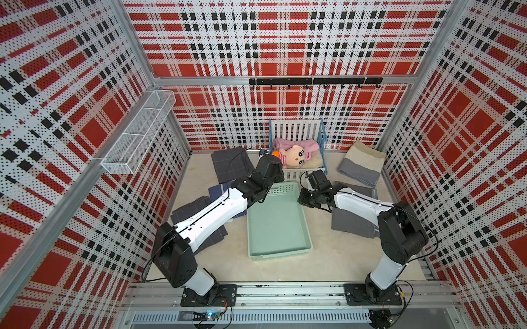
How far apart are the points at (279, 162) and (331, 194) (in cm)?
21.8
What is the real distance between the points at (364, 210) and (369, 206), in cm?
1.7
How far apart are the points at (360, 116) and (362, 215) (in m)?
0.717
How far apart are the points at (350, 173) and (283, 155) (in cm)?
40.1
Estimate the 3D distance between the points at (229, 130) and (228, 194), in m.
0.732
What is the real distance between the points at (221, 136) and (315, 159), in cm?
57.6
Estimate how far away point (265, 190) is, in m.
0.593
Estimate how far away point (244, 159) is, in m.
1.171
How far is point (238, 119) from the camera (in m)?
1.117
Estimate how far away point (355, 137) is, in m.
1.220
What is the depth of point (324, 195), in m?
0.688
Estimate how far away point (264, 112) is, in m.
1.086
